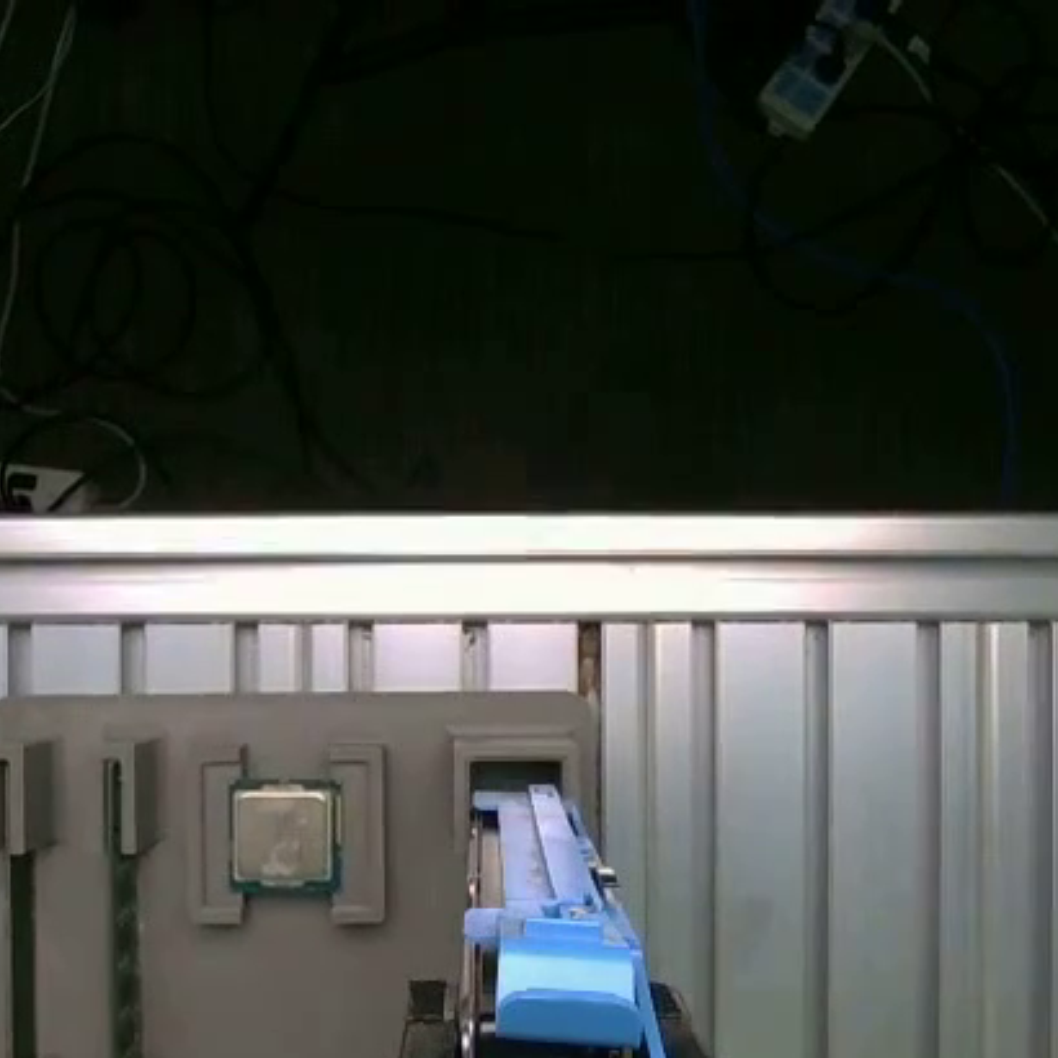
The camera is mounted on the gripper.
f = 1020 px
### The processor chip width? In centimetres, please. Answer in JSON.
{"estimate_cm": 3.4}

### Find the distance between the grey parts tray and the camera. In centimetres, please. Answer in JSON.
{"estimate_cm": 34.6}

